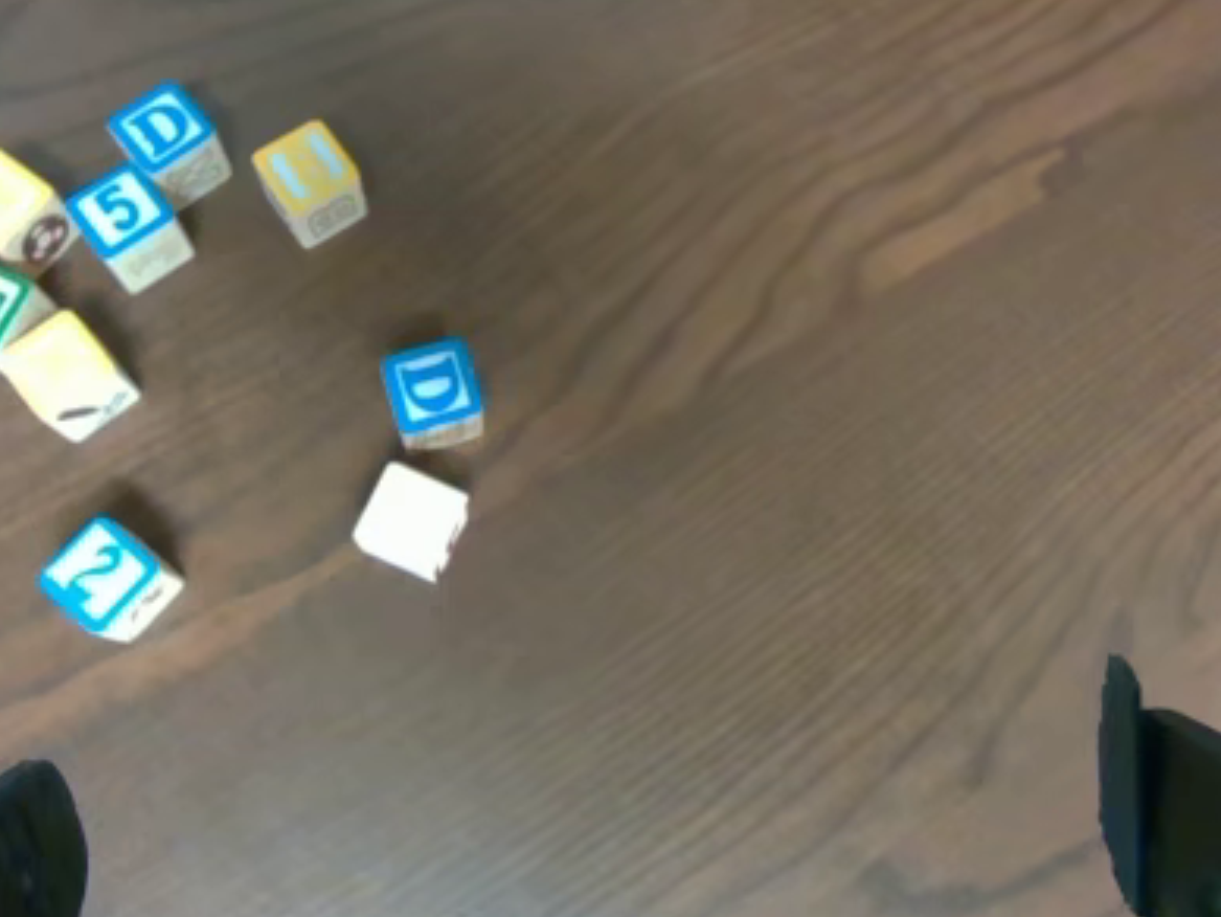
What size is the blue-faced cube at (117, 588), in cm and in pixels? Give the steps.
True size ≈ 3.8 cm
Opposite edges: (70, 541), (150, 621)
Size in the image = √((150 - 70)² + (621 - 541)²) = 113 px
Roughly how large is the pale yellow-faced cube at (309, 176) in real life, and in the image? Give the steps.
True size ≈ 4.0 cm
Opposite edges: (287, 137), (339, 230)
Size in the image = √((339 - 287)² + (230 - 137)²) = 107 px
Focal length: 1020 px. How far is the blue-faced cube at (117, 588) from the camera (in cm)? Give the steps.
Distance from the camera = focal length × true size / size in the image = 1020 × 3.8 / 113 = 34.3 cm
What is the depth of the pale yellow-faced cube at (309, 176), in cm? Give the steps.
Distance from the camera = focal length × true size / size in the image = 1020 × 4.0 / 107 = 38.1 cm
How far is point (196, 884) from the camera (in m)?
0.35
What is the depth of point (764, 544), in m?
0.40
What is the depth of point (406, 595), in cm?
38.2
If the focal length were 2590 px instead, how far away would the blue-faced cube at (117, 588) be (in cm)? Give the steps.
Distance from the camera = focal length × true size / size in the image = 2590 × 3.8 / 113 = 87.1 cm
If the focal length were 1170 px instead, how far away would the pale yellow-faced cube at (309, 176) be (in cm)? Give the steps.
Distance from the camera = focal length × true size / size in the image = 1170 × 4.0 / 107 = 43.7 cm
